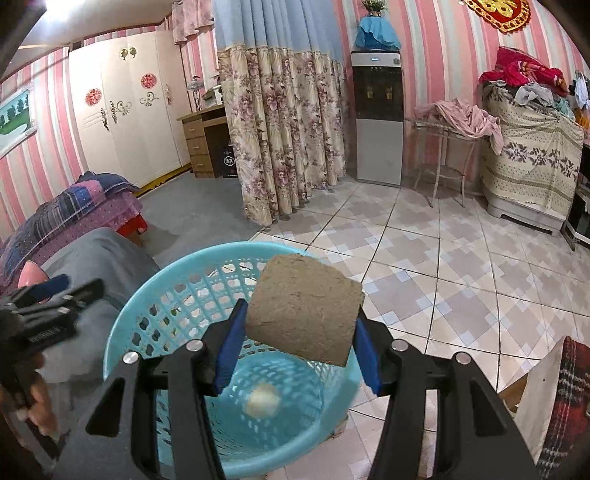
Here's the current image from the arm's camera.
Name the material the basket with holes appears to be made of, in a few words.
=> Light blue plastic
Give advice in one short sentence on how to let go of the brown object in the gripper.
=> Keep it over the basket and open the jaws gently so it drops inside.
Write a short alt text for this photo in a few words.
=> Gripper holding brown object above basket
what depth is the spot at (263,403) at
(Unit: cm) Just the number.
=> 30.1
